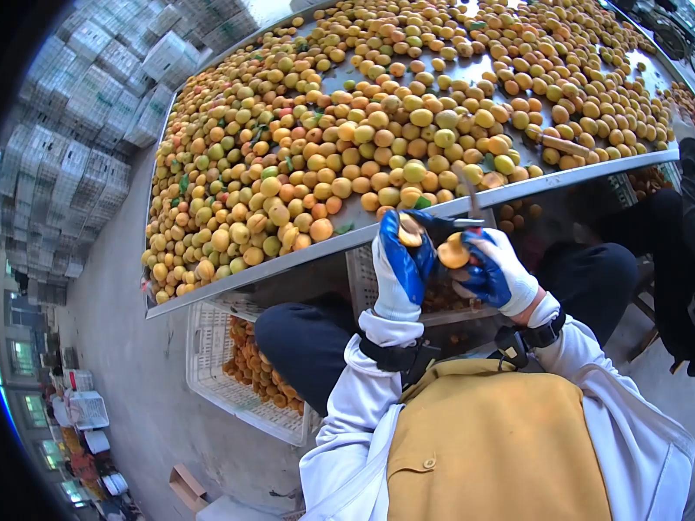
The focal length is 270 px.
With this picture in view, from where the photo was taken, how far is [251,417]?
699 mm

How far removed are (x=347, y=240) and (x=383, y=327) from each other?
0.190 metres

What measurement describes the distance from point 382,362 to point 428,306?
474mm

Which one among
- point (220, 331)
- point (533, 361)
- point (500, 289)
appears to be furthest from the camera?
point (220, 331)

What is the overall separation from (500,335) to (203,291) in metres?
0.607

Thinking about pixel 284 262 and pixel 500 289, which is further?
pixel 284 262

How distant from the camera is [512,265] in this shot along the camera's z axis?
0.916 feet

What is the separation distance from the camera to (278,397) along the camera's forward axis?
0.820 meters

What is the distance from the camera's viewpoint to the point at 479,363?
0.401 m

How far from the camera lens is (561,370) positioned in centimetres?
26.0

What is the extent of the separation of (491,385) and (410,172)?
1.194 ft

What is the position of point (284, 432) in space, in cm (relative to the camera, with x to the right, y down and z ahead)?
(-21.2, 52.1, 67.8)

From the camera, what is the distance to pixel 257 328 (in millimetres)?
446

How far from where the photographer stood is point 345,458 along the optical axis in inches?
10.23

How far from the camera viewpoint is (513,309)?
0.983 ft

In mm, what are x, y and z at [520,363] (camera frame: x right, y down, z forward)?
(242, 149, 302)

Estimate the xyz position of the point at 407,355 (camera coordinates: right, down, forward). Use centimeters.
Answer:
(7.7, 12.8, 33.4)

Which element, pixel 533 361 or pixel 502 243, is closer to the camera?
pixel 502 243

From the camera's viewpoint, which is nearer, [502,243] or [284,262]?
[502,243]

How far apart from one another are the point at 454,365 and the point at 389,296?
20.9 cm

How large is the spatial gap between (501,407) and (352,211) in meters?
0.433

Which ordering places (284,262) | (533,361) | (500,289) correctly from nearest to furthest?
(500,289) < (533,361) < (284,262)

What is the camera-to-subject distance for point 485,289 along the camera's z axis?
31.4 centimetres
